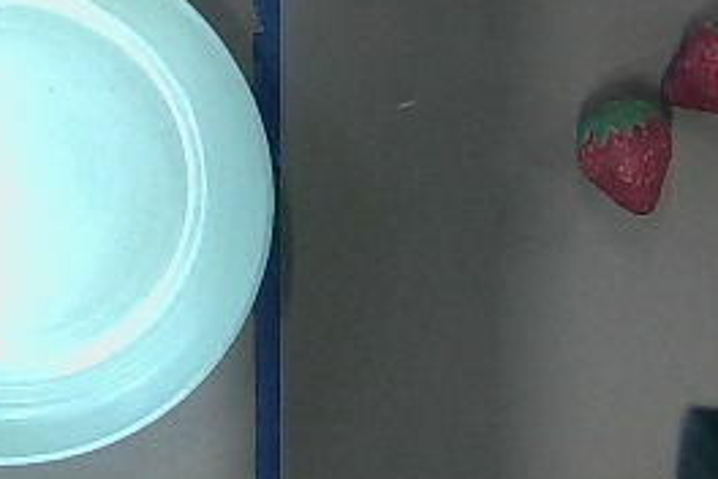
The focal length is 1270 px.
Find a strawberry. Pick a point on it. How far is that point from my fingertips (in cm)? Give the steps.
Where the fingertips would meet: at (292, 448), depth ≈ 15.9 cm
Strawberry: at (624, 145), depth ≈ 43.8 cm
Forward = object depth - fingertip depth = 43.8 - 15.9 = 27.9 cm
Right of the fingertips ≈ 13.4 cm
Down from the fingertips ≈ -3.6 cm
Straight-line distance = √(forward² + right² + down²) = √(27.9² + 13.4² + (-3.6)²) = 31.2 cm
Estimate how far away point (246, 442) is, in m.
0.50
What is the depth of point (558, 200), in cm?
47.3
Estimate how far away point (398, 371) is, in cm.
48.9
